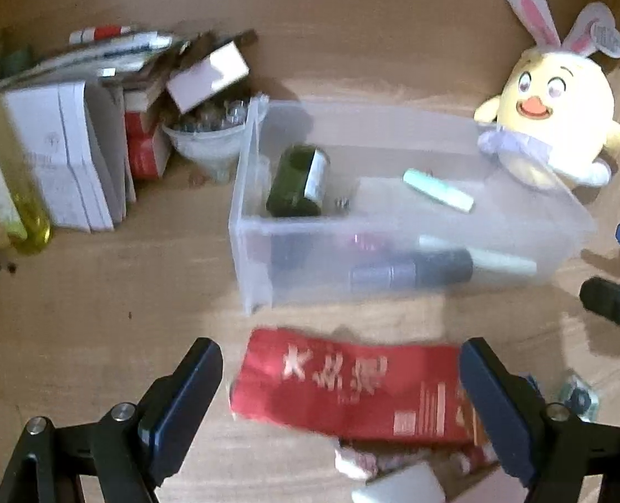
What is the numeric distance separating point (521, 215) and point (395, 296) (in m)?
0.17

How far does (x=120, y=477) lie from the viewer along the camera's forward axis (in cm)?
4.9

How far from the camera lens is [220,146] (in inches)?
11.45

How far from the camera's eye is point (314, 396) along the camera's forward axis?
0.544ft

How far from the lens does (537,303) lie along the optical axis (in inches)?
9.08

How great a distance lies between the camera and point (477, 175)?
1.117ft

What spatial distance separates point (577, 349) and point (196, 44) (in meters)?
0.41

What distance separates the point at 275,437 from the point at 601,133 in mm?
410

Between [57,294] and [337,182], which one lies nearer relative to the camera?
[57,294]

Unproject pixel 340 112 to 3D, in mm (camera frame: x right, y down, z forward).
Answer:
(25, -122, 281)

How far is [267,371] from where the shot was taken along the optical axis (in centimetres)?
17.5

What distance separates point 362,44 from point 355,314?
0.30 m

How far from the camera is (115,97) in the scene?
0.748 feet

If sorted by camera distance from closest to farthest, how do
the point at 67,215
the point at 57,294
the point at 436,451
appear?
the point at 436,451
the point at 57,294
the point at 67,215

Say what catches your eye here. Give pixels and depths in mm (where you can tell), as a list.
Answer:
- mint tube (438, 190): 301 mm
- red packet (352, 391): 167 mm
- clear plastic bin (252, 247)
- dark cylinder (410, 270): 207 mm
- worktop (119, 336): 197 mm
- dark green bottle (299, 181): 241 mm

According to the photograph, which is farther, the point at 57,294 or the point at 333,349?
the point at 57,294

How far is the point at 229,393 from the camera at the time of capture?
0.17 metres

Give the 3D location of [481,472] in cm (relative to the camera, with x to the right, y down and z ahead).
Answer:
(9.3, 12.5, 14.3)
